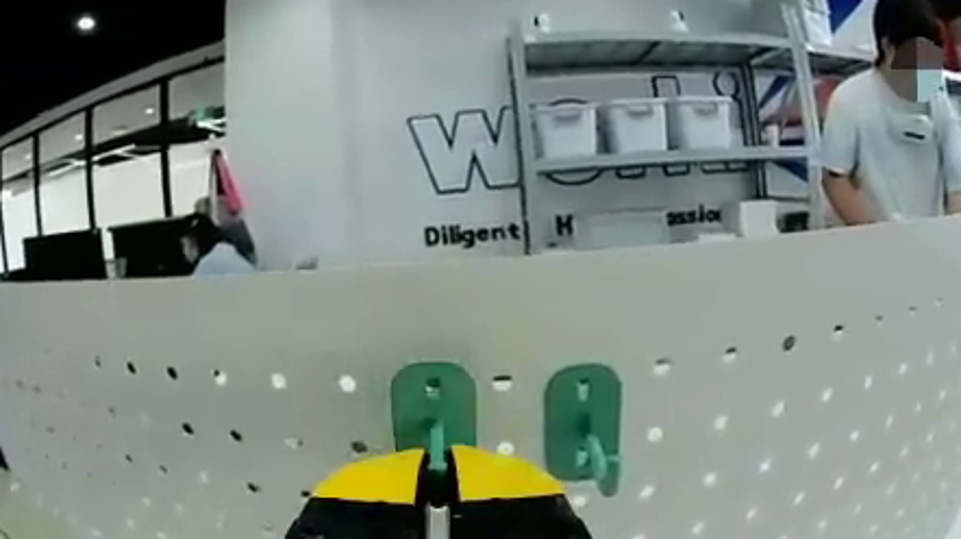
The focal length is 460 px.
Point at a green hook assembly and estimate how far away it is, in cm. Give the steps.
Pixel: (433, 409)
Edge pixels: (392, 414), (475, 414)
Span in pixels = 475 - 392 = 83 px
Actual span: about 2.6 cm
Distance = focal length * actual span / span in pixels = 460 * 2.6 / 83 = 14.4 cm
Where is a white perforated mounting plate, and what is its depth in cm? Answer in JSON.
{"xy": [781, 392], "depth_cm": 12.5}
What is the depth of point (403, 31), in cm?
252.5
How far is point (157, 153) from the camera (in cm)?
330.2
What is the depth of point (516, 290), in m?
0.13
